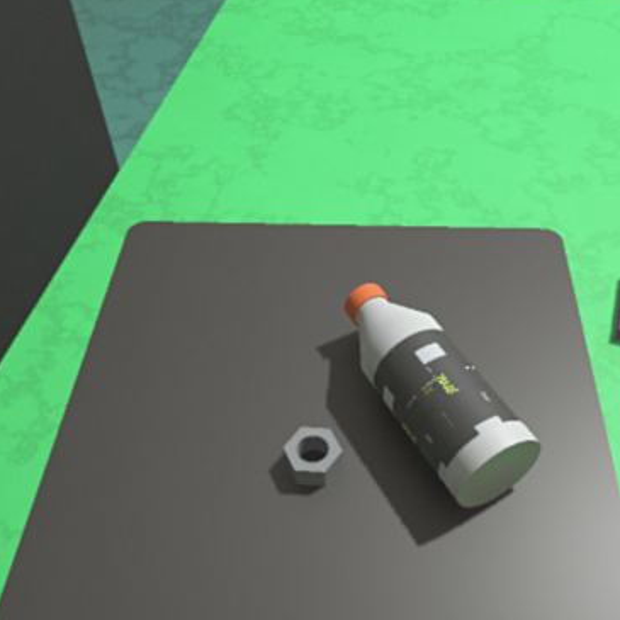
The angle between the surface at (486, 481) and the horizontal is 90°.
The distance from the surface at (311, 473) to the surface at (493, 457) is 11.2 centimeters.
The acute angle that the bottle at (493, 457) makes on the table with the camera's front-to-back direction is 24°.
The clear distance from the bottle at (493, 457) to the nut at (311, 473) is 4.0 centimeters.
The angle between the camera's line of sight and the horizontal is 46°.
